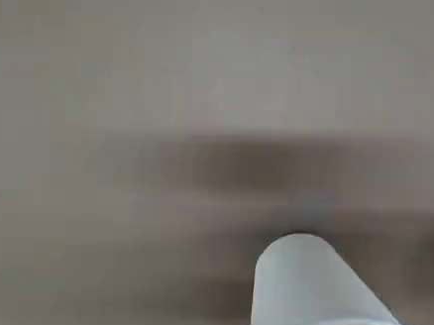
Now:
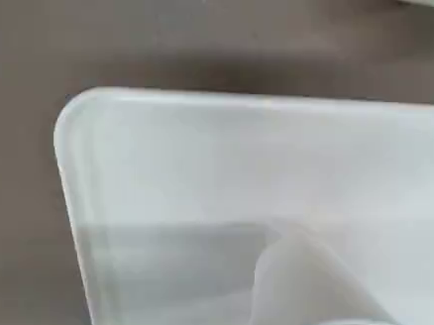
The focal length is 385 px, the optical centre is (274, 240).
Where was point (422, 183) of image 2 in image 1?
out of view
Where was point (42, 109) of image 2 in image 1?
out of view
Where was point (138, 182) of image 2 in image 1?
out of view
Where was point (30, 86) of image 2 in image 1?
out of view
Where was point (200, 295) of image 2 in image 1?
out of view
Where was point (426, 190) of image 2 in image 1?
out of view
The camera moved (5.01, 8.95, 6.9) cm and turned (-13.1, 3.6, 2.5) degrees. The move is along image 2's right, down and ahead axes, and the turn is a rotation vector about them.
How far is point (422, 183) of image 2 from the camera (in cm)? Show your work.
In image 1: out of view, so can't triangulate
Depth ≈ 24.2 cm
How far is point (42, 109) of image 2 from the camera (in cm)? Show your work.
In image 1: out of view, so can't triangulate
Depth ≈ 20.6 cm
